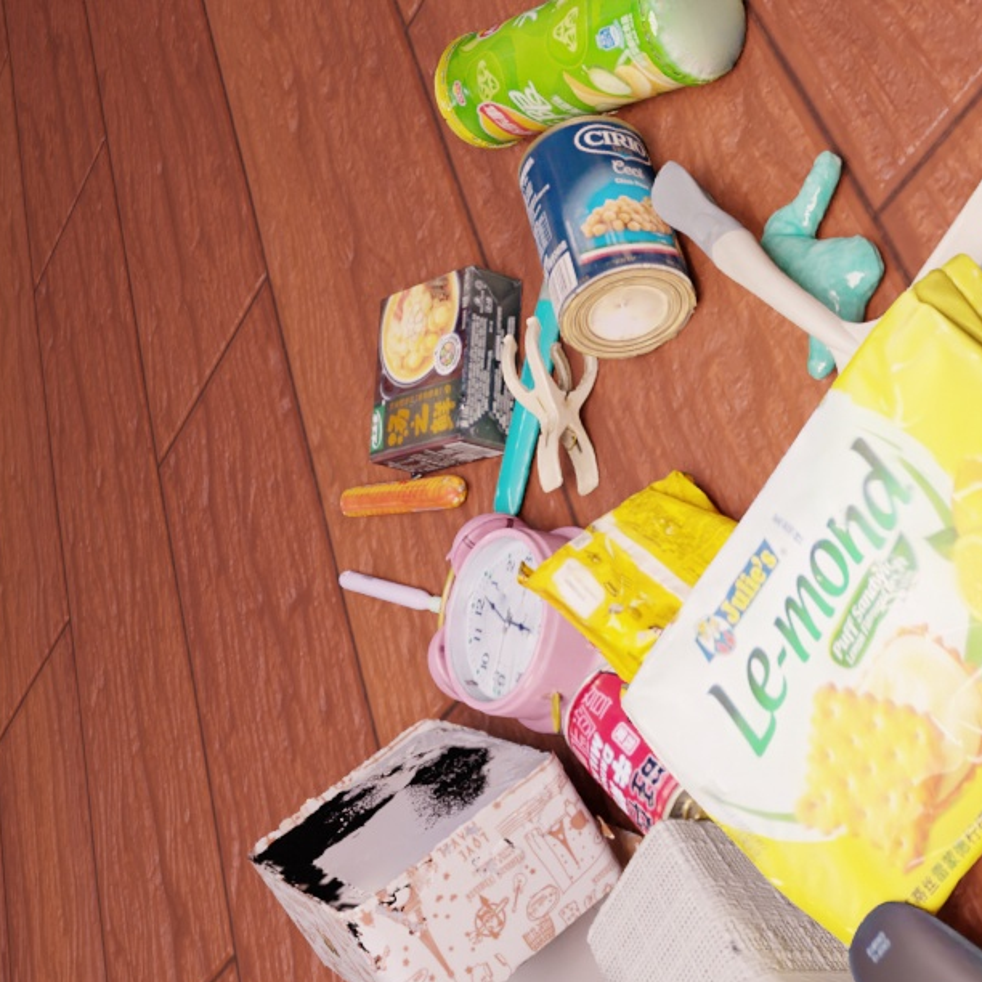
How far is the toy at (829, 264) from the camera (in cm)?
70.2
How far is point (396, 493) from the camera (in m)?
0.982
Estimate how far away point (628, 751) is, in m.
0.673
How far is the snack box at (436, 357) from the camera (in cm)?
95.0
